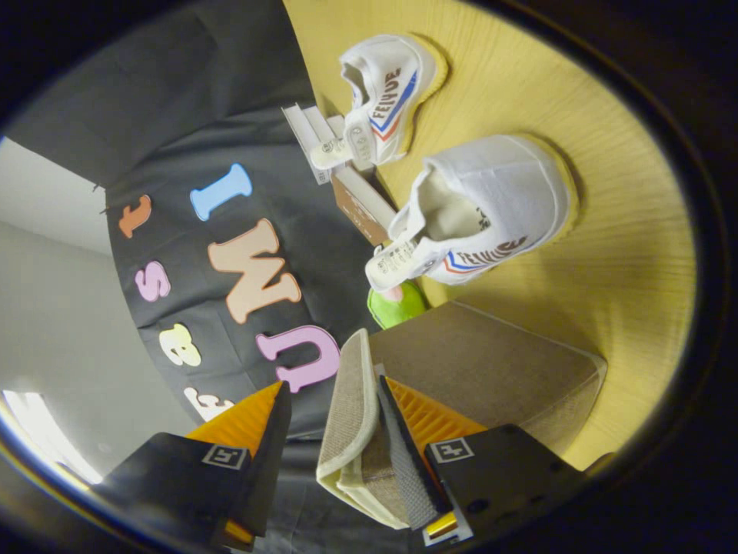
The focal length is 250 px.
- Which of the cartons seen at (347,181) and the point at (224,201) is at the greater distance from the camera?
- Probably the point at (224,201).
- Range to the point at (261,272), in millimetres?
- It's about 929 mm away.
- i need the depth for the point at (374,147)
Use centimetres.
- I'd say 24.5 cm.
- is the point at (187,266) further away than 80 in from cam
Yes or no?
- No.
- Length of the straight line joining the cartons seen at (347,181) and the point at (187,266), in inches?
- Looks like 34.9 in.
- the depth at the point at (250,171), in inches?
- It's 34.6 in away.
